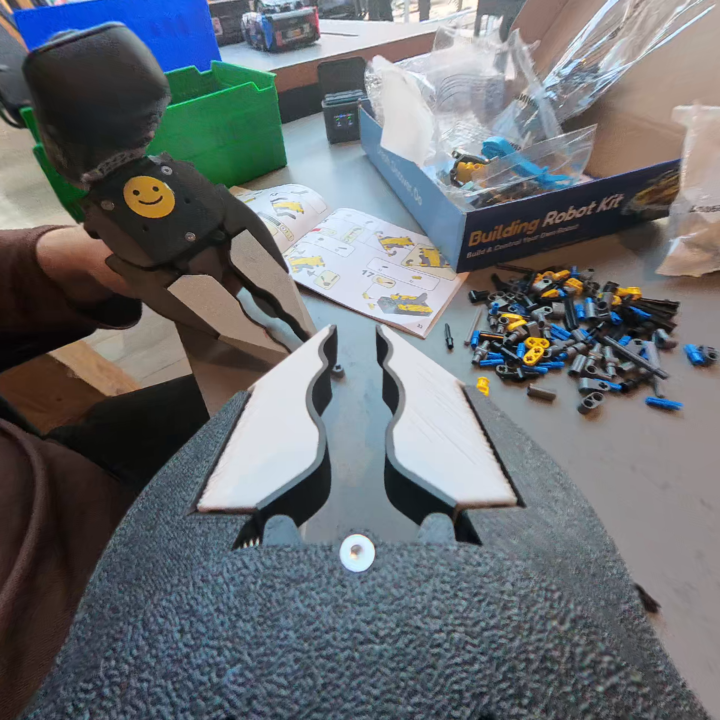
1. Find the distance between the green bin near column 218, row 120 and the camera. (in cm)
The green bin near column 218, row 120 sits about 37.3 centimeters away.
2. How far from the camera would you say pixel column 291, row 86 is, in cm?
Approximately 56.5 centimeters.
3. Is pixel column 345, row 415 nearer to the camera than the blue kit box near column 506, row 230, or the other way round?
It looks like pixel column 345, row 415 is nearer.
